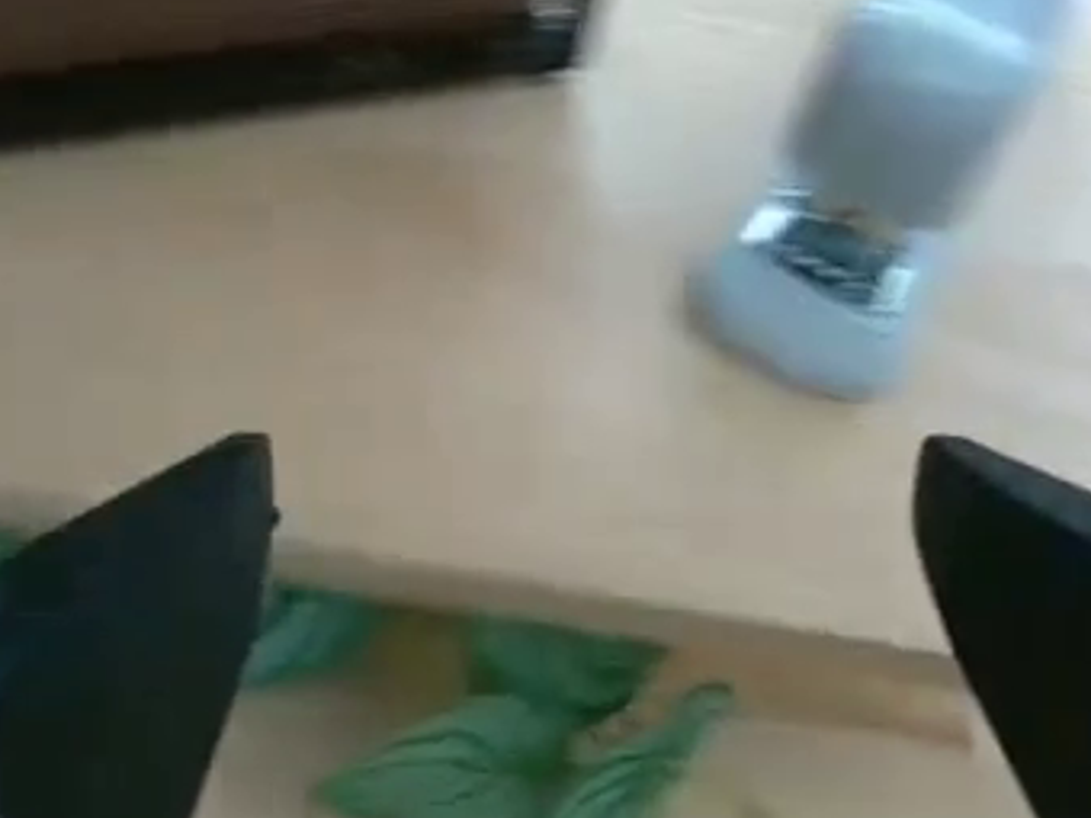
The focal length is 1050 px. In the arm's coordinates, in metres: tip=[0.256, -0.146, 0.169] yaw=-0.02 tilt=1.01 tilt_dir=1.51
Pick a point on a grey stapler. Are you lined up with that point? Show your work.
Grey stapler: at (884, 123)
Spot straight below the gripper: (579, 622)
Offset right in the picture ≈ 0.037 m
Offset up in the picture ≈ 0.054 m
Picture right, in the arm's axes = (cos(yaw), sin(yaw)) = (cos(-0.02), sin(-0.02)) = (1.000, -0.020)
Picture up, in the arm's axes = (-sin(yaw), cos(yaw)) = (0.020, 1.000)
Move = offset right × picture right + offset up × picture up = 0.037 × (1.000, -0.020) + 0.054 × (0.020, 1.000) = (0.038, 0.053) m
Goal = tip + move = (0.256, -0.146) + (0.038, 0.053) = (0.294, -0.093) m
Length of the move = √(0.038² + 0.053²) = 0.065 m
Lined up (within 0.02 m)? 0.065 ≥ 0.02, so no
